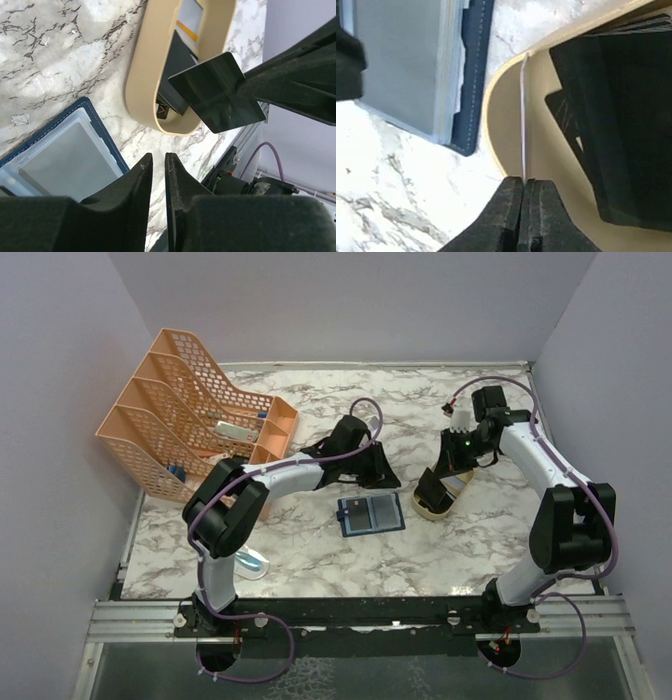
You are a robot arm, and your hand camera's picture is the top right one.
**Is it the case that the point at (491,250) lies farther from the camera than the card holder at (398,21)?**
No

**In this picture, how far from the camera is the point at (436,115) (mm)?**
I'd estimate 276 mm.

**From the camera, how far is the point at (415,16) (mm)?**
The depth is 254 mm.

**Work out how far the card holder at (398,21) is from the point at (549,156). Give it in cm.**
Looks like 9.8 cm.

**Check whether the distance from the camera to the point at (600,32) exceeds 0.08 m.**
Yes

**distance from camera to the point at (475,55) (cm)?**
Roughly 25.5 cm from the viewpoint.

